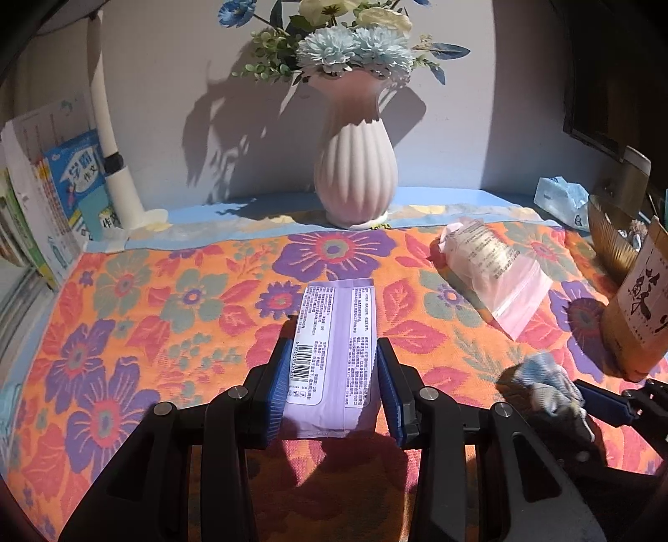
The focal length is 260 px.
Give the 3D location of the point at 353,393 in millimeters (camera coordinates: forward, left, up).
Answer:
(103, -10, -50)

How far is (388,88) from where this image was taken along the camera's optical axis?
0.945 ft

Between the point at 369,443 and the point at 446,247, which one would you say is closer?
the point at 369,443

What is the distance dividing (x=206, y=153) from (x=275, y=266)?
262mm

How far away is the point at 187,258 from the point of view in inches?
9.80

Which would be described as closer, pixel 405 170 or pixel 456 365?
pixel 456 365

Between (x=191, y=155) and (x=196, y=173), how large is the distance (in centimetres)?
3.4

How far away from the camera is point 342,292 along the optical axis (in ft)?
0.450

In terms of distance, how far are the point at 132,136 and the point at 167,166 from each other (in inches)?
3.84

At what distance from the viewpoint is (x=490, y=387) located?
0.130m

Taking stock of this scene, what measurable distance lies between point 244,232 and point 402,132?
273mm

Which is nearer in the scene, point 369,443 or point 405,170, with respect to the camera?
point 369,443

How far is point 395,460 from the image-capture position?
4.17 inches

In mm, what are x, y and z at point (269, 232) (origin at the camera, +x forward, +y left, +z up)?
(284, 71, 52)

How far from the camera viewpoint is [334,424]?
0.323 ft

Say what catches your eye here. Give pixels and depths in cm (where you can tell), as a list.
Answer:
- lilac wipes packet (334, 341): 11.6 cm
- white lamp post (112, 146)

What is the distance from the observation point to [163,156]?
328 mm

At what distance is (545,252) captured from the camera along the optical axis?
227mm
